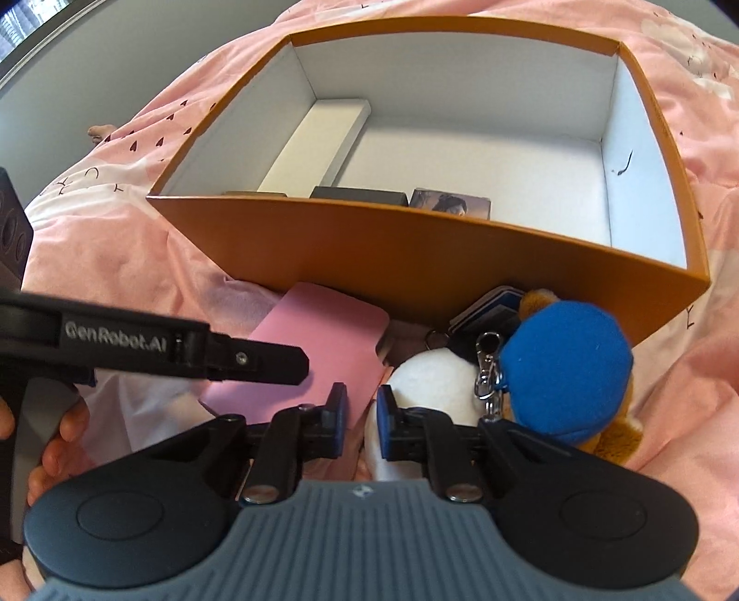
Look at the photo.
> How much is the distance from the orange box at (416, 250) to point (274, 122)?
22.4 centimeters
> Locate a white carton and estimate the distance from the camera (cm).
(324, 139), 28.4 centimeters
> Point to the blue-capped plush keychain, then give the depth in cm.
(564, 361), 9.3 centimeters
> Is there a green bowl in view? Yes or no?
No
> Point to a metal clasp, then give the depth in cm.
(485, 370), 13.3 centimeters
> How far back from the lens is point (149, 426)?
18.1 centimeters
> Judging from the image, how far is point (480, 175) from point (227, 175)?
20.3 centimeters
